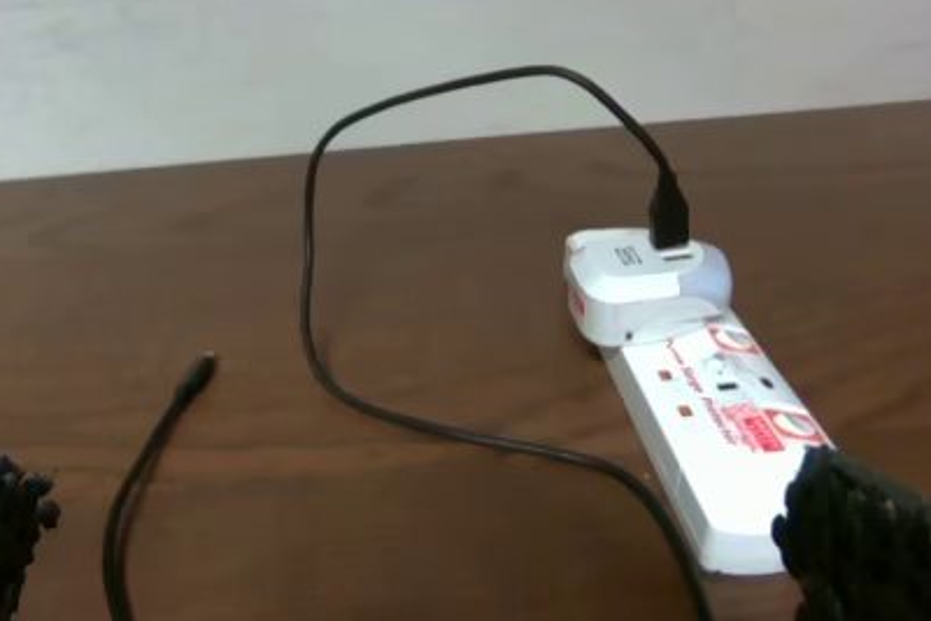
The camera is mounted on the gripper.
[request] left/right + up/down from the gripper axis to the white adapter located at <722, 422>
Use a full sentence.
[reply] The in-plane displacement from the gripper axis to the white adapter located at <722, 422> amounts to 12.7 centimetres right and 11.0 centimetres down.
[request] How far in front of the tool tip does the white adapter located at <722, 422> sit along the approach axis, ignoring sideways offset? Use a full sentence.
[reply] Measured along the approach axis, the fingertips are short of the white adapter located at <722, 422> by 16.9 centimetres.
